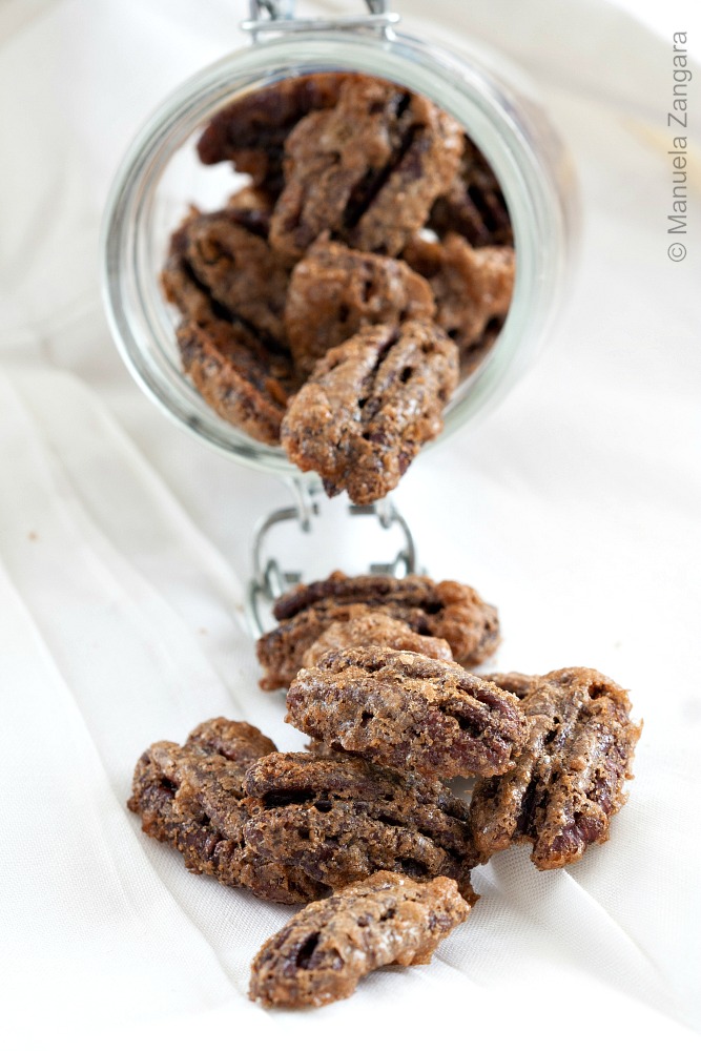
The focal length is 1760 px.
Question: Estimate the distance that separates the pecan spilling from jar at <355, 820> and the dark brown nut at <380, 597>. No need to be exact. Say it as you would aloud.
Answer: Five centimetres.

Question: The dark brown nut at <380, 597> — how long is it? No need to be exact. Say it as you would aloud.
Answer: Four centimetres.

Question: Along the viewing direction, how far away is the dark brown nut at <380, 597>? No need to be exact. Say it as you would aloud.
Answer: Twenty-seven centimetres.

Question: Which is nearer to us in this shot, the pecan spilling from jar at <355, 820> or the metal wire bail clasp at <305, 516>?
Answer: The pecan spilling from jar.

